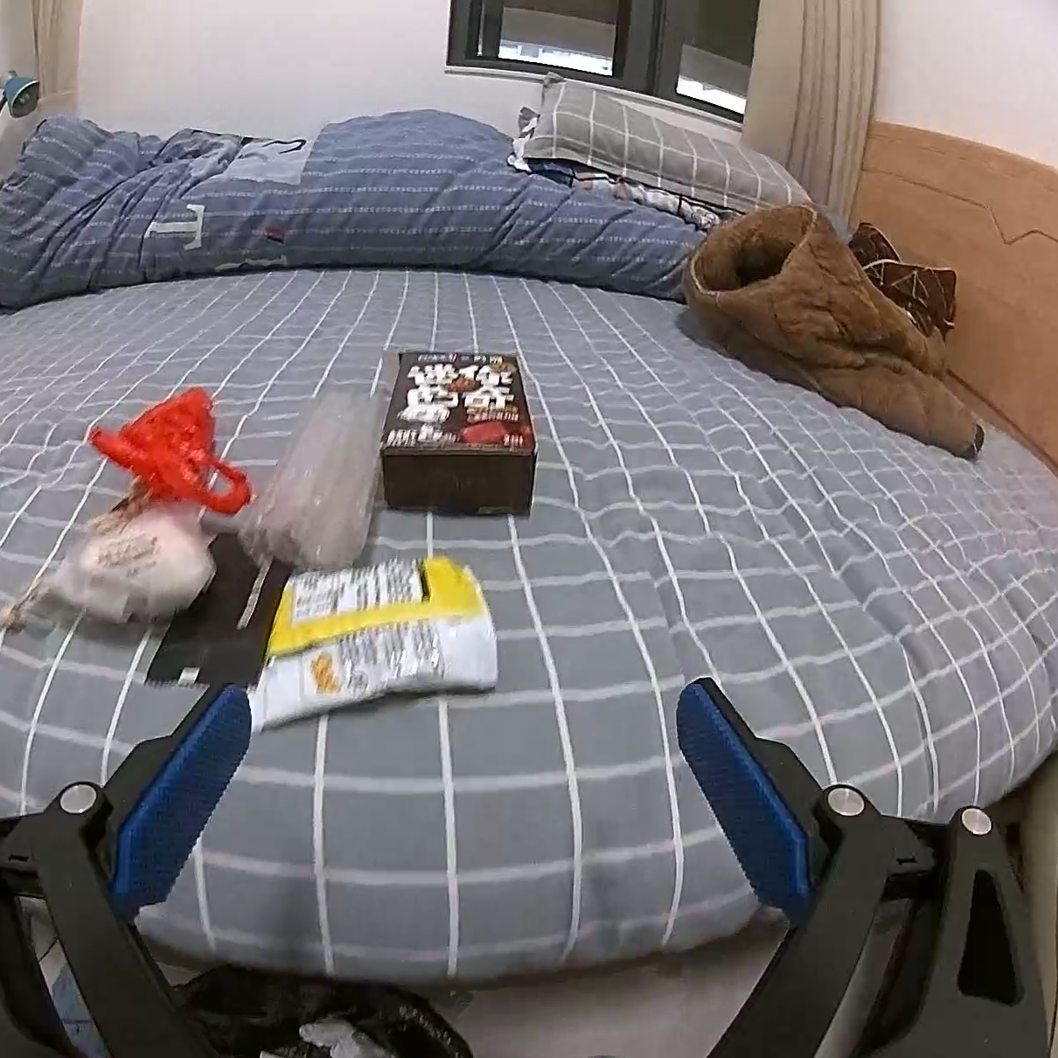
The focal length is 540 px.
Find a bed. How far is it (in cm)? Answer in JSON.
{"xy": [719, 582], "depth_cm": 29.9}
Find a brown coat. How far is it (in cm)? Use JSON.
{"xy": [832, 337], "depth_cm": 54.2}
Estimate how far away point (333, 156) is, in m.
0.751
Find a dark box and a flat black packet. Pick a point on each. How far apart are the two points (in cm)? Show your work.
Dark box: at (461, 429), depth: about 31.5 cm
Flat black packet: at (216, 626), depth: about 23.7 cm
Offset across the image: about 15.8 cm
Depth offset = 31.5 - 23.7 = 7.8 cm
Distance = sqrt(offset across the image^2 + depth offset^2) = sqrt(15.8^2 + 7.8^2) = 17.6 cm
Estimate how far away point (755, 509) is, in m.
0.364
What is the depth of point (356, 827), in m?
0.178
